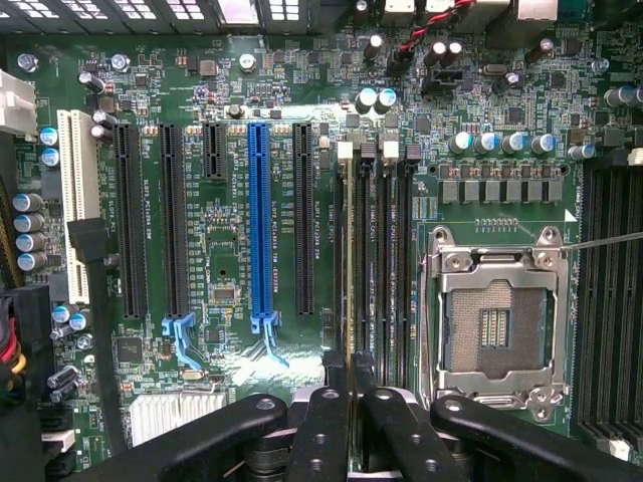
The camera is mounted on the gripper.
Q: Tell me how far into the scene the spot at 542,321 sits, measured from the camera.
A: 200 millimeters
Q: Estimate how far from the lens the spot at 361,160 is.
A: 176 millimeters
Q: Is the spot at 595,355 farther from the camera than the spot at 96,119, or is it the other way around?
A: The spot at 595,355
Q: Depth reading at the spot at 222,93?
A: 186 millimeters
Q: distance from camera to the spot at 564,143?
A: 195 millimeters
Q: What's the z-distance of the spot at 51,249 from the camera?
A: 189 millimeters
